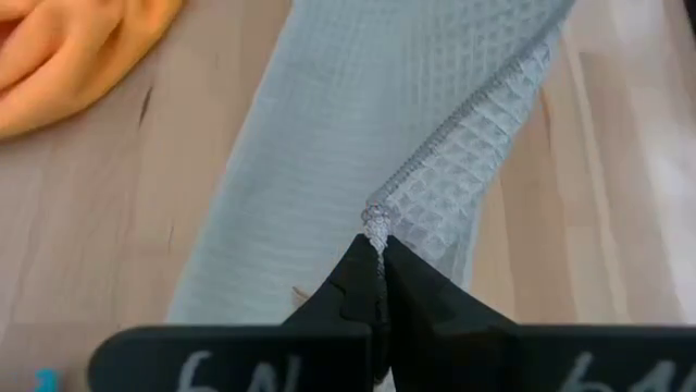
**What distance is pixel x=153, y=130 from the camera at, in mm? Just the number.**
209

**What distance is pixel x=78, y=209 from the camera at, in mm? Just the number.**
191

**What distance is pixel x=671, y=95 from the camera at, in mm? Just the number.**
315

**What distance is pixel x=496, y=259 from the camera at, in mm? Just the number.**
238

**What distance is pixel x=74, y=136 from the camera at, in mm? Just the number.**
199

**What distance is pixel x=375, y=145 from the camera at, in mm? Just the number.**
226

